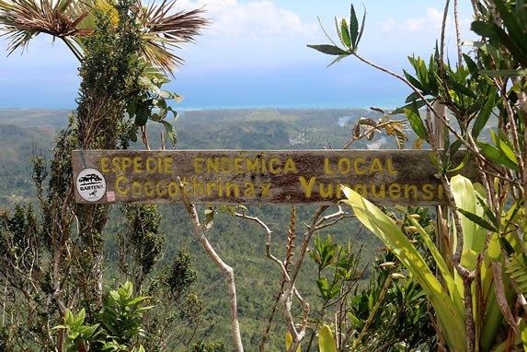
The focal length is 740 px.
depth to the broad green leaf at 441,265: 6.1 feet.
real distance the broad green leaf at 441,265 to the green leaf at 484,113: 1.3 feet.
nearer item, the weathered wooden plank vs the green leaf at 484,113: The green leaf.
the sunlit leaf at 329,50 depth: 5.7 feet.
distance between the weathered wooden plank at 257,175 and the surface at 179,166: 0.8 feet.
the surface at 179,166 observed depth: 7.2 feet.
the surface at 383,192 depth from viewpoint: 6.8 feet.
